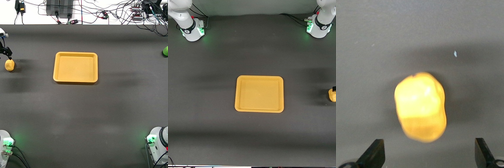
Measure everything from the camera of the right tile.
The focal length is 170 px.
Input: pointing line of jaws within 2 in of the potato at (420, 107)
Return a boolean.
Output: true
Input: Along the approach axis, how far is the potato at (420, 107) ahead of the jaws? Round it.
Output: 3 cm
